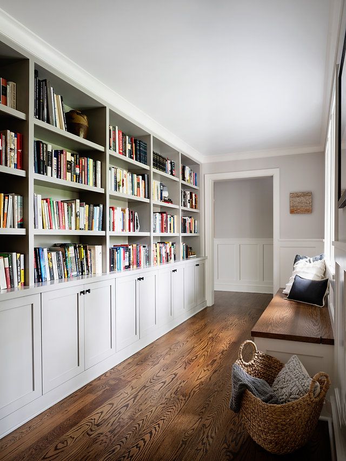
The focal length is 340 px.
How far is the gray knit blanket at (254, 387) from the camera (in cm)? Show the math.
Endpoints: (235, 362), (235, 412)
Real size ≈ 27.8 cm
Size in pixels = 412 - 362 = 50 px
Depth = focal length · real size / size in pixels = 340 · 27.8 / 50 = 189.0 cm
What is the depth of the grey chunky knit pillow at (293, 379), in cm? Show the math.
Endpoints: (287, 360), (317, 395)
Real size ≈ 26.0 cm
Size in pixels = √((317 - 287)² + (395 - 360)²) = 46 px
Depth = focal length · real size / size in pixels = 340 · 26.0 / 46 = 192.2 cm
